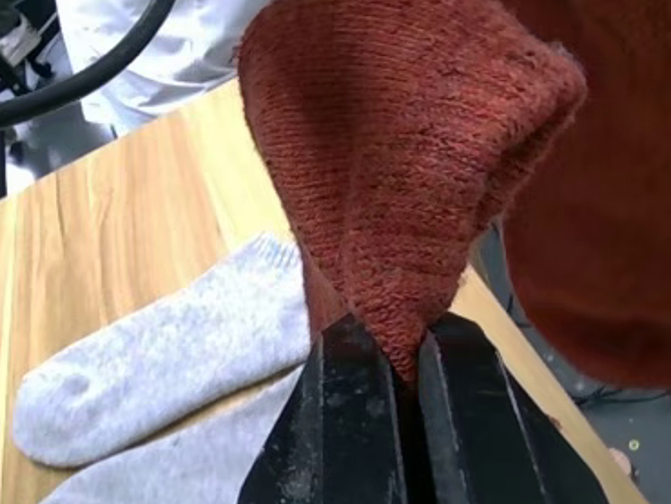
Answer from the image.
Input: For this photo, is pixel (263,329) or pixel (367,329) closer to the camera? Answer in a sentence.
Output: Of pixel (263,329) and pixel (367,329), the shallower in depth is pixel (367,329).
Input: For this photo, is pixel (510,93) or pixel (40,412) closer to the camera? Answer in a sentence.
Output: Of pixel (510,93) and pixel (40,412), the shallower in depth is pixel (510,93).
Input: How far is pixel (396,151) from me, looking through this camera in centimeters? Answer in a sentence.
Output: As far as I can tell, pixel (396,151) is 9.4 cm from the camera.
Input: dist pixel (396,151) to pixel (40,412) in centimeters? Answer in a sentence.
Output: Going straight from pixel (396,151) to pixel (40,412) covers 30.0 cm.
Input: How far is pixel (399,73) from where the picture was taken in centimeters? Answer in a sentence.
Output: The camera depth at pixel (399,73) is 9.6 cm.
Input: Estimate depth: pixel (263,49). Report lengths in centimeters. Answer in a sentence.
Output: As far as I can tell, pixel (263,49) is 10.6 cm from the camera.
